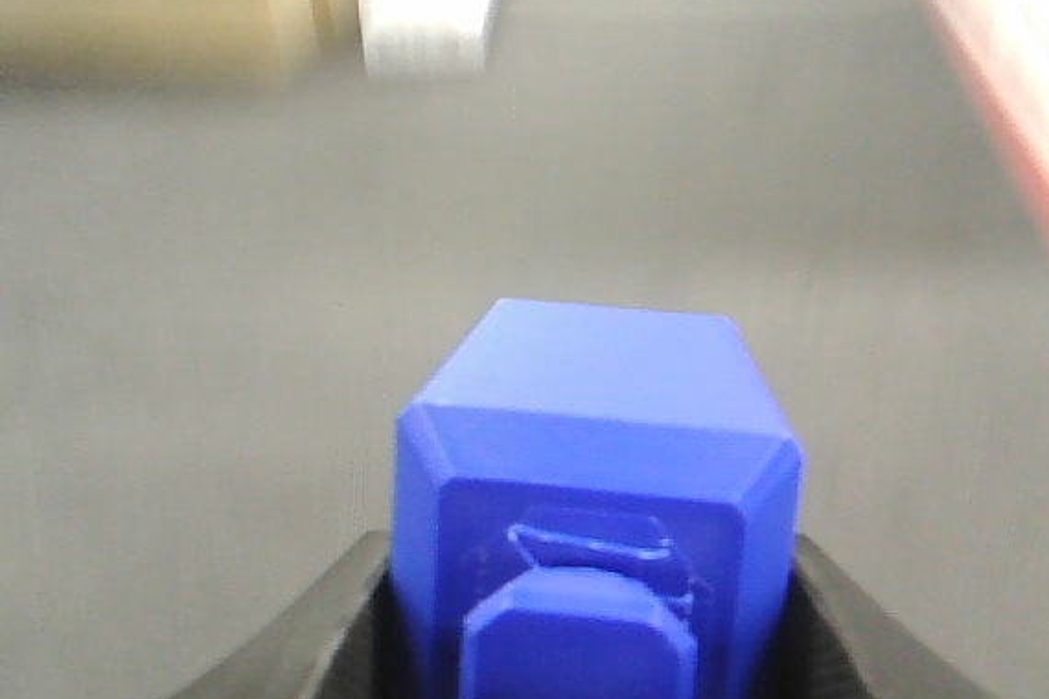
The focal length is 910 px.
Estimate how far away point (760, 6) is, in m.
1.17
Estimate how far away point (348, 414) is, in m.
0.54
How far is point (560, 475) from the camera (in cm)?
10.1
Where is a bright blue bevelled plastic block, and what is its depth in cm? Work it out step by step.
Position in the image: (599, 460)
Endpoints: (395, 536), (787, 567)
Span in the image = √((787 − 395)² + (567 − 536)²) = 393 px
Actual span ≈ 4.6 cm
Distance = focal length × actual span / span in the image = 910 × 4.6 / 393 = 10.7 cm
